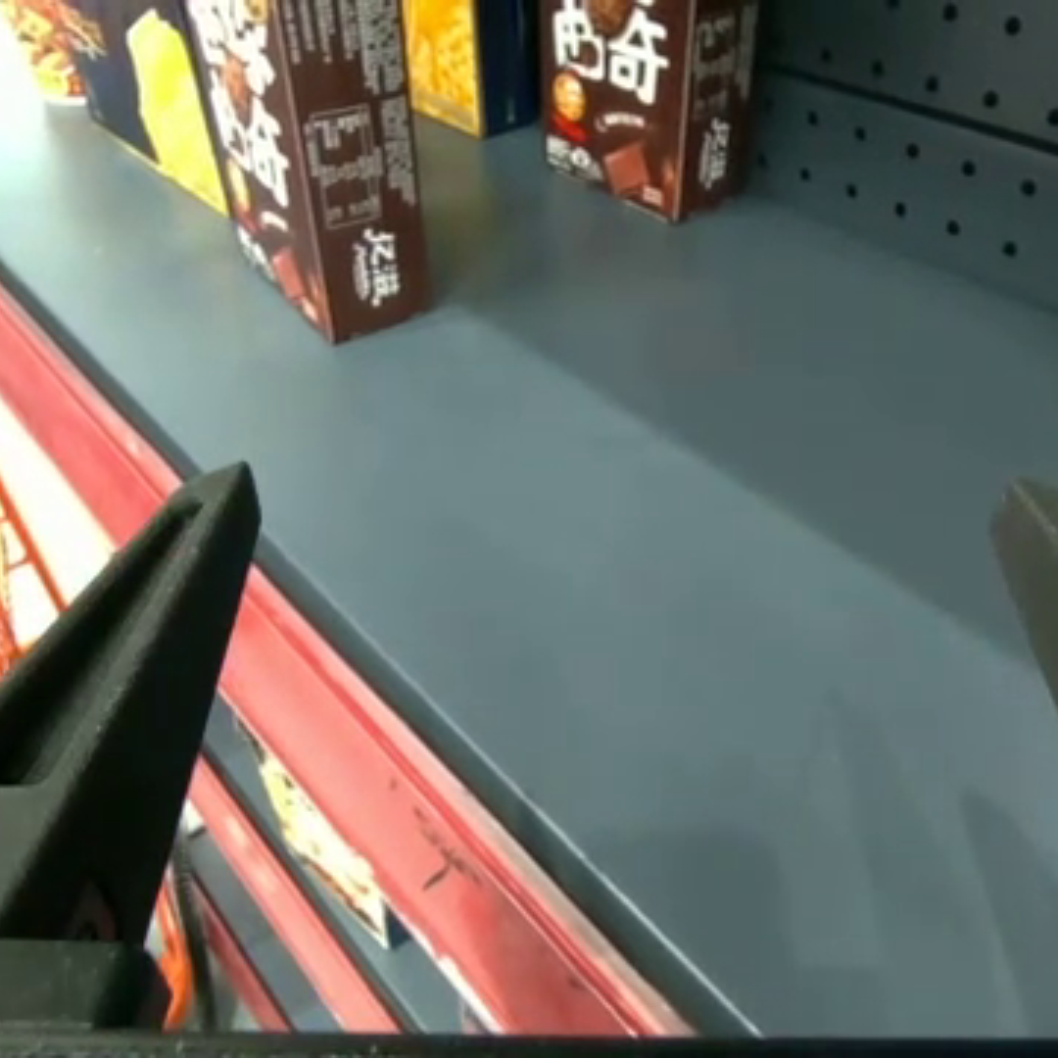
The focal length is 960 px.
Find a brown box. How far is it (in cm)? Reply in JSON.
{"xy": [648, 60], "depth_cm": 38.8}
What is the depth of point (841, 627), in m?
0.263
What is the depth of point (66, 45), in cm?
46.8
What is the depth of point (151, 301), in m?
0.381
